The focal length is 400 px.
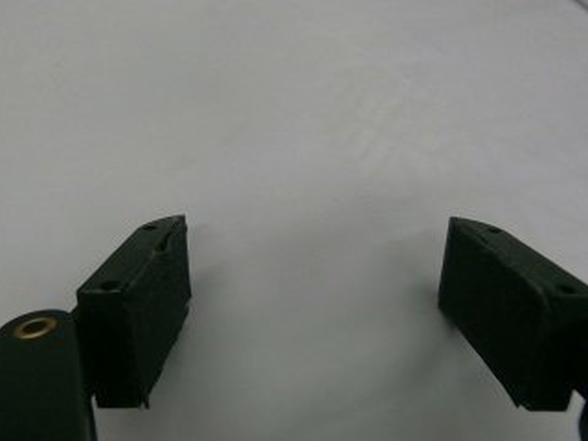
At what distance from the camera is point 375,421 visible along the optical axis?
3.84 inches

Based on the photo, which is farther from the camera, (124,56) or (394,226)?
(124,56)

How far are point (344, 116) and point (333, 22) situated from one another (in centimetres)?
5.3

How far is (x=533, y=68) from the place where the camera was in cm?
15.8

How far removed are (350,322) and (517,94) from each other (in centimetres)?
10.9

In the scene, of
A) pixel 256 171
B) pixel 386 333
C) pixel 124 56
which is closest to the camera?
pixel 386 333

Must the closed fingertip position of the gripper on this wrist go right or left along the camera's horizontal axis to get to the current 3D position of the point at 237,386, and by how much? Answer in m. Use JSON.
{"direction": "left", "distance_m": 0.019}

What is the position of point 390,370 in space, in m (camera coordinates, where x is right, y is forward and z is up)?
(0.025, 0.104, -0.039)

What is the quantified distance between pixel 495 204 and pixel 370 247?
43 mm

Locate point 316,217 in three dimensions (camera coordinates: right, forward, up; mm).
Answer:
(7, 126, 1)

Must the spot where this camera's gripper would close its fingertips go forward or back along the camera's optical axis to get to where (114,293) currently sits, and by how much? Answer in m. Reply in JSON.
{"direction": "back", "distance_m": 0.050}

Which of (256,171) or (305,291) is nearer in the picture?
(305,291)

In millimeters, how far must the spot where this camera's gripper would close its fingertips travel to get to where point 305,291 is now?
13

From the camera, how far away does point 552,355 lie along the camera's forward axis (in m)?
0.07

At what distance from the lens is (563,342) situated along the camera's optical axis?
6.6cm

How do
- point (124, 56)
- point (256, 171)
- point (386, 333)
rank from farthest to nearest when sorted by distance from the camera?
point (124, 56)
point (256, 171)
point (386, 333)

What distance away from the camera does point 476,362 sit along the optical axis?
0.343ft

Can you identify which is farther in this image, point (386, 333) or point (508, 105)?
point (508, 105)

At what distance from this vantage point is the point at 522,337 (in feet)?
0.23

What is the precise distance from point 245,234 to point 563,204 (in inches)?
3.95

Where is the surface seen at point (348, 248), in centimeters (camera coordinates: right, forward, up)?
(1.6, 12.0, -0.9)

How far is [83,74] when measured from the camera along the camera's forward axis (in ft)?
0.51

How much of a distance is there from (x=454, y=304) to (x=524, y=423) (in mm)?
33

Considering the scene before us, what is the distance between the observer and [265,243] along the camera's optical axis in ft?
0.40

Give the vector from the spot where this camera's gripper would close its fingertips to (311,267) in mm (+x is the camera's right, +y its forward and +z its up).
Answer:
(0, 4, -6)

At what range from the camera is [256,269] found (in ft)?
0.38

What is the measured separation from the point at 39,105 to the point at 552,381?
17.7 cm
